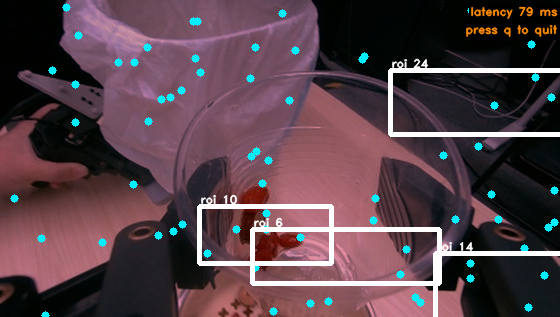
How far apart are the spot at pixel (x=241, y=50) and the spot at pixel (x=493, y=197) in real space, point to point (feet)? ~5.0 ft
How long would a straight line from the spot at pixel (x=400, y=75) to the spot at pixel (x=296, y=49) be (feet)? ~5.4 ft
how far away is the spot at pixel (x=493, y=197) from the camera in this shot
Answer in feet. ~4.3 ft
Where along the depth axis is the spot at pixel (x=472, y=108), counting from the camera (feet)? ~5.8 ft
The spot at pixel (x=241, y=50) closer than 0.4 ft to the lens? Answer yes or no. no
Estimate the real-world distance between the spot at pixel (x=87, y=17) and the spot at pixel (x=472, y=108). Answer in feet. ~6.7 ft
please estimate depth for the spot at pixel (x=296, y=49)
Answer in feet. ~0.9 ft
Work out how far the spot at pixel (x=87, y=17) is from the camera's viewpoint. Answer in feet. ~0.8 ft
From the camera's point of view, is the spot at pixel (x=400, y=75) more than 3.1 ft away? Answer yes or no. yes
